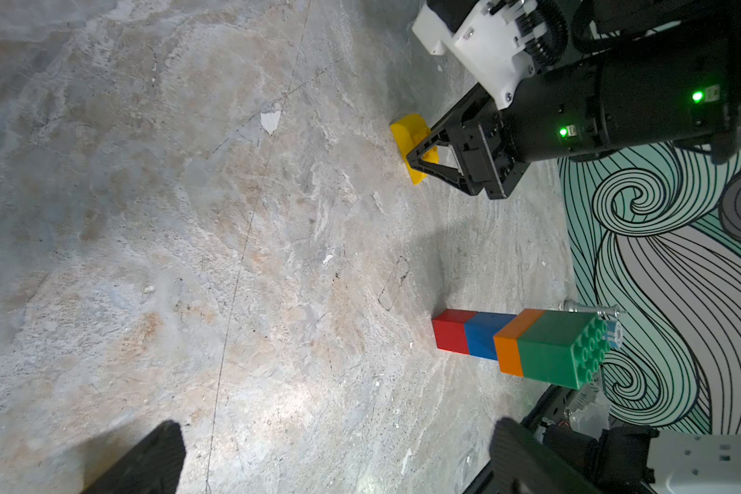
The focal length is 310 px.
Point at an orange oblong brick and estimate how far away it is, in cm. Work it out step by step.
Location: (505, 338)
Endpoints: (503, 372), (524, 309)
Size in pixels = sqrt((524 - 503)^2 + (372 - 309)^2) = 66 px
Real size: about 5.9 cm
Distance = focal length * real size / size in pixels = 310 * 5.9 / 66 = 27.7 cm
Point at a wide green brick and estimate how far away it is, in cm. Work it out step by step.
Location: (564, 346)
Endpoints: (518, 346), (606, 352)
Size in pixels = sqrt((606 - 518)^2 + (352 - 346)^2) = 88 px
Real size: about 6.6 cm
Distance = focal length * real size / size in pixels = 310 * 6.6 / 88 = 23.2 cm
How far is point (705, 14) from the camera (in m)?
0.153
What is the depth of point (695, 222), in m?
0.525
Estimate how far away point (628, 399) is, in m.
0.628
